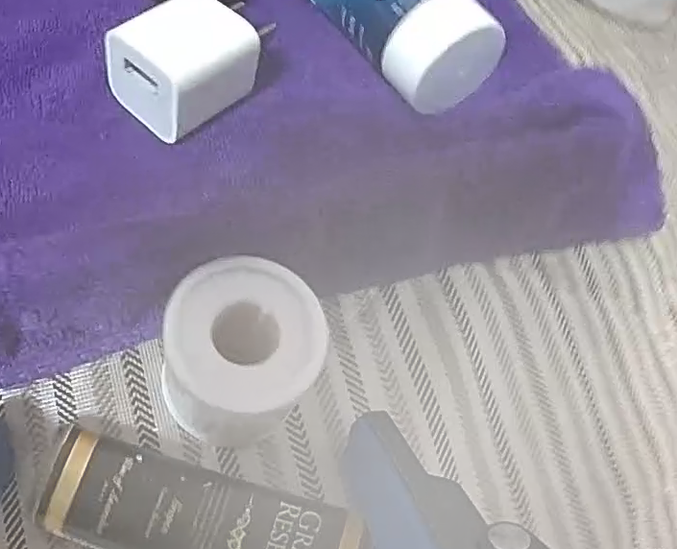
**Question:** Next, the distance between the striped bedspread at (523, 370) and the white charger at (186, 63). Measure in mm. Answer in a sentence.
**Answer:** The actual distance between the striped bedspread at (523, 370) and the white charger at (186, 63) is close to 110 mm.

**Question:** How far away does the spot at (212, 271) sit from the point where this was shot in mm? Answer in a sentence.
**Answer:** The depth of the spot at (212, 271) is 101 mm.

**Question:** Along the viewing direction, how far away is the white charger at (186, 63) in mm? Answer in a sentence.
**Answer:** Along the camera's viewing axis, the white charger at (186, 63) is 126 mm out.

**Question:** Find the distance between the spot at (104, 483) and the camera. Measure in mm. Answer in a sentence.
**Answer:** As far as I can tell, the spot at (104, 483) is 99 mm from the camera.

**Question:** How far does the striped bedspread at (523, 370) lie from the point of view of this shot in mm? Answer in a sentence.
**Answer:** The camera is separated from the striped bedspread at (523, 370) by 145 mm.

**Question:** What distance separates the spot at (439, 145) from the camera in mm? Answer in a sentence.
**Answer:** The depth of the spot at (439, 145) is 162 mm.

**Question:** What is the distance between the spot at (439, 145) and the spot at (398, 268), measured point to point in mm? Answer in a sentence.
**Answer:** The spot at (398, 268) lies at a distance from the spot at (439, 145) of about 44 mm.

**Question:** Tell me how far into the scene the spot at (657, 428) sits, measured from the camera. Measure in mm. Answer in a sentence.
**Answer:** The depth of the spot at (657, 428) is 149 mm.

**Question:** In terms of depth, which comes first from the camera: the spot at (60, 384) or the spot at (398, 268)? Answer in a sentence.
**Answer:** Comparing the spot at (60, 384) and the spot at (398, 268), the smaller distance from the camera belongs to the spot at (60, 384).

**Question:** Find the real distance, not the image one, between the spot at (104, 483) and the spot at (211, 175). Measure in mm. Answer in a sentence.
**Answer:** From the spot at (104, 483) to the spot at (211, 175) it is 78 mm.

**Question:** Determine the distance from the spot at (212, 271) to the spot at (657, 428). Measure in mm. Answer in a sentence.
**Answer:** Going straight from the spot at (212, 271) to the spot at (657, 428) covers 134 mm.

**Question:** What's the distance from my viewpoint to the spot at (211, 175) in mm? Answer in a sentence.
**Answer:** As far as I can tell, the spot at (211, 175) is 142 mm from the camera.

